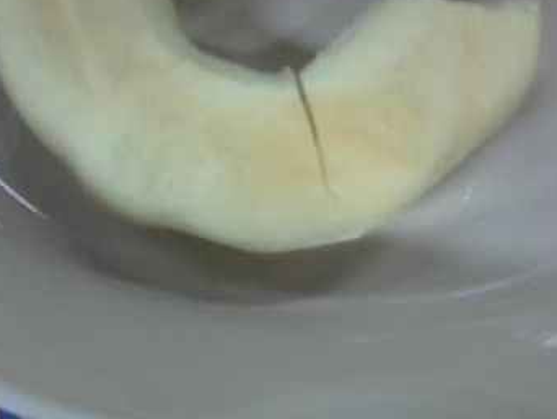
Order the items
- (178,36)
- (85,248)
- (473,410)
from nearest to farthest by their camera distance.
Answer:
(473,410) < (178,36) < (85,248)

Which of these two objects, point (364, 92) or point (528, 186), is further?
point (528, 186)

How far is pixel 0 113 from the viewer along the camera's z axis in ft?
0.571

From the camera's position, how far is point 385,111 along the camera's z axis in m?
0.157

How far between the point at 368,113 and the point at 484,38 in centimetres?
3.0

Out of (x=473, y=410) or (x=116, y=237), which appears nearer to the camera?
(x=473, y=410)

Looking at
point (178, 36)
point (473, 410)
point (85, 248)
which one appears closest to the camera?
point (473, 410)

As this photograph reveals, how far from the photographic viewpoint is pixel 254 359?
0.510 ft

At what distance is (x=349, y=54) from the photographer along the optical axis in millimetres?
159

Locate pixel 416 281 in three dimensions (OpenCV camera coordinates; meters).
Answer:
(0.033, 0.017, 0.179)

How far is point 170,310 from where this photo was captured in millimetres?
168

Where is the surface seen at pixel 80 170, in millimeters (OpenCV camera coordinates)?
(-39, -8, 155)

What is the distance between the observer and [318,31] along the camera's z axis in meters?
0.176

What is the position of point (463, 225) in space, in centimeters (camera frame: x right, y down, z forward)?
(4.4, 0.4, 18.2)

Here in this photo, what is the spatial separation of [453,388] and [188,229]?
0.204ft

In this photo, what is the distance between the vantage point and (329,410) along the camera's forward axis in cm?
13.4

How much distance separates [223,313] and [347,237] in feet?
0.108

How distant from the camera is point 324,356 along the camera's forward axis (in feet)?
0.512

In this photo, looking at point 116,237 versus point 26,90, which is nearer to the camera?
point 26,90

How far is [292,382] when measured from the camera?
0.147 meters

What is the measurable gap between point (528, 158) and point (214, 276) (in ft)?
0.263

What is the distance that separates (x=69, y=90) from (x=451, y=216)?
0.298ft

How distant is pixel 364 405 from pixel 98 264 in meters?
0.073
